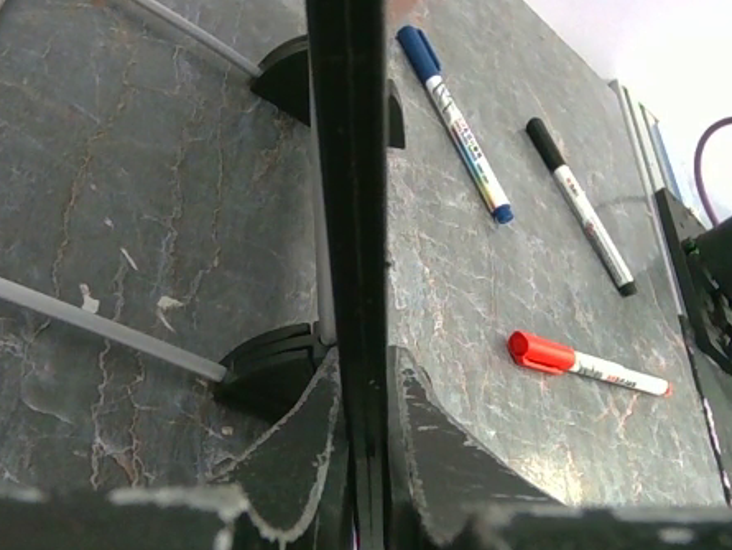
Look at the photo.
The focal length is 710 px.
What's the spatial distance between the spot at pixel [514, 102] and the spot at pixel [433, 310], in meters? 0.268 m
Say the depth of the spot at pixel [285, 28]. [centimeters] 35.1 cm
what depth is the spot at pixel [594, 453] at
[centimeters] 33.1 cm
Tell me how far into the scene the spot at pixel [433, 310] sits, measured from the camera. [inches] 12.0 in
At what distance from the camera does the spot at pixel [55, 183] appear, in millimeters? 210 mm
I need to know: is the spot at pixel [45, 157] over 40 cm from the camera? No
